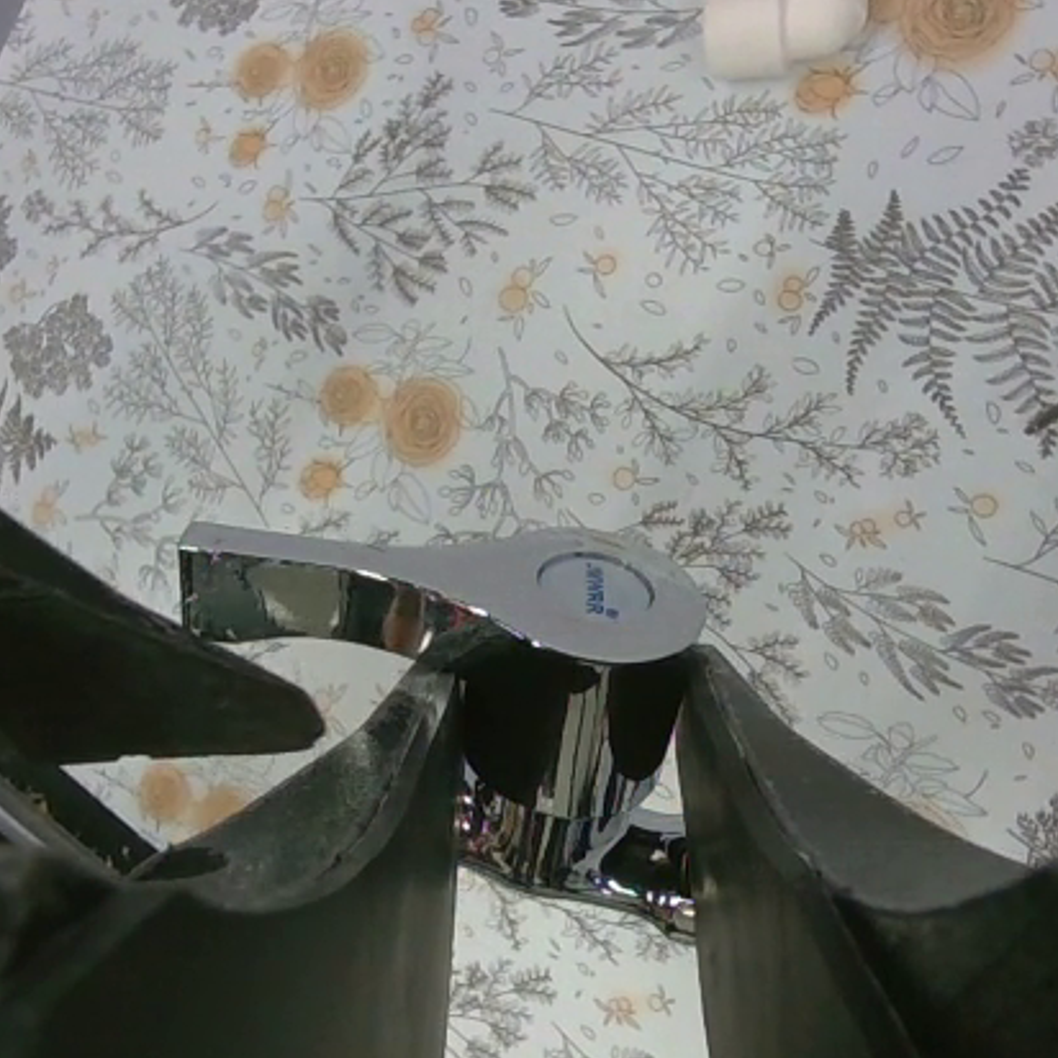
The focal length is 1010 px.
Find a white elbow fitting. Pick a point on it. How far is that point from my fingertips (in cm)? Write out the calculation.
Where the fingertips would meet: at (574, 672), depth ≈ 14.9 cm
White elbow fitting: at (766, 21), depth ≈ 36.5 cm
Ahead = object depth − fingertip depth = 36.5 − 14.9 = 21.6 cm
Right of the fingertips ≈ 6.7 cm
Down from the fingertips ≈ -21.2 cm
Distance = √(ahead² + right² + down²) = √(21.6² + 6.7² + (-21.2)²) = 31.0 cm
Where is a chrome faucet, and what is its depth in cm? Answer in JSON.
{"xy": [573, 697], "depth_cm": 12.5}
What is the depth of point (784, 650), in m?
0.374
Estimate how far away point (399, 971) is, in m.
0.089
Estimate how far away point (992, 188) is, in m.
0.364
